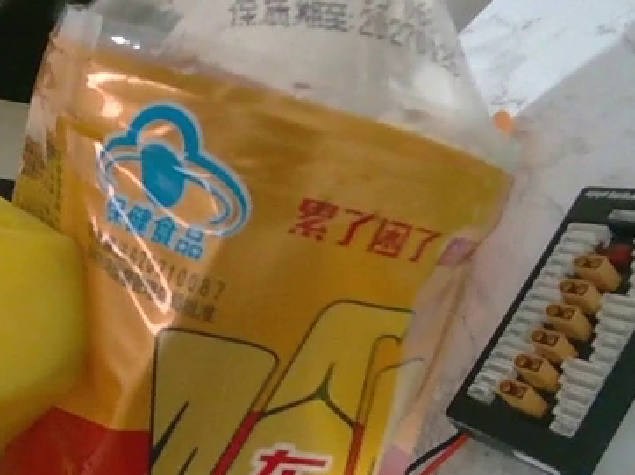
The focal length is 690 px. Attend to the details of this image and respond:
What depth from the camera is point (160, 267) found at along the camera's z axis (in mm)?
74

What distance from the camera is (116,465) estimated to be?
7.4 centimetres

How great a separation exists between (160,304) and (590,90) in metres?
0.434

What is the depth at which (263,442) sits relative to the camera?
0.081m

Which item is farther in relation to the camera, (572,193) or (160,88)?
(572,193)

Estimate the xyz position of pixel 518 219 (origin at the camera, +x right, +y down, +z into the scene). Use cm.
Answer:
(11.6, -1.0, 42.1)

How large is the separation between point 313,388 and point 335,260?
16 mm

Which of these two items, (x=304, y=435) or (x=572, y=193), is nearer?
(x=304, y=435)

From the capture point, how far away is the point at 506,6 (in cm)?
58.8

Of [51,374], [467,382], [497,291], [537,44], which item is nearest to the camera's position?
[51,374]

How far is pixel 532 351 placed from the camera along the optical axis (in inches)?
13.07

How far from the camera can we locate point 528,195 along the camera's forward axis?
0.429m

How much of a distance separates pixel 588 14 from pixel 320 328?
1.617 feet

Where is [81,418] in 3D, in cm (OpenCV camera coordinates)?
(-2.6, 2.0, 7.4)

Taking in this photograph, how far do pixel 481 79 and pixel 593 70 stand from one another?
96mm

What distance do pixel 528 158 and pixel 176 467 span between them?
1.337ft

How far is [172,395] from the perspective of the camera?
0.075 metres

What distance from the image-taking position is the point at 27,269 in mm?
68

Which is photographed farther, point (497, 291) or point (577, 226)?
point (497, 291)

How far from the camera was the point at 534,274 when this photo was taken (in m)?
0.362

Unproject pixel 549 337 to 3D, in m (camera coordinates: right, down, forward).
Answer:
(0.104, 0.045, 0.326)

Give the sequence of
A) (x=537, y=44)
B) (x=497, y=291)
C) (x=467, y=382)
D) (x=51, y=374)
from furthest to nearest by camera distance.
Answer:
(x=537, y=44) > (x=497, y=291) > (x=467, y=382) > (x=51, y=374)
